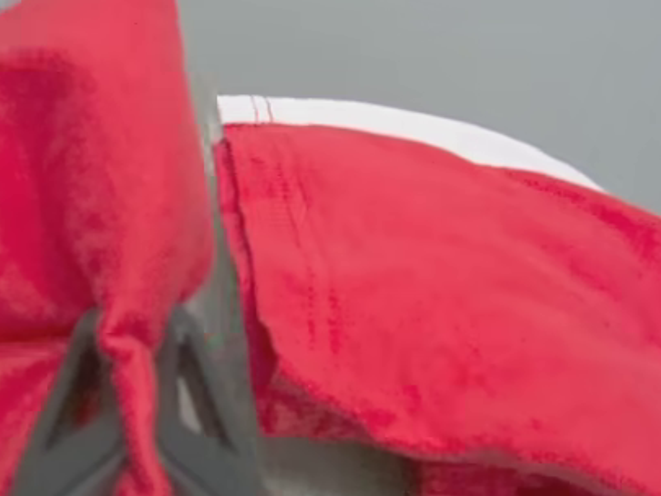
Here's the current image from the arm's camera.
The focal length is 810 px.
Of the point at (340, 10) and the point at (474, 273), which one is farther from the camera?
point at (340, 10)

Of the point at (364, 4) and the point at (527, 283), which one is farther from the camera?
point at (364, 4)

Of the point at (354, 72) and the point at (351, 446), which one is farther from the camera?
point at (354, 72)

Estimate the camera's range to the point at (291, 389). Report lengths in centimeters.
16.0

How far apart are the point at (351, 446) and the point at (527, 283) in real space, point to point? Report lengths in centimeters.
6.0

Could you work out the distance between the point at (364, 4) and the point at (354, 72)? Report lengths in centimeters.
5.0

Between the point at (291, 389) and the point at (474, 273), what's the distance? Report lengths in centimeters.
6.6

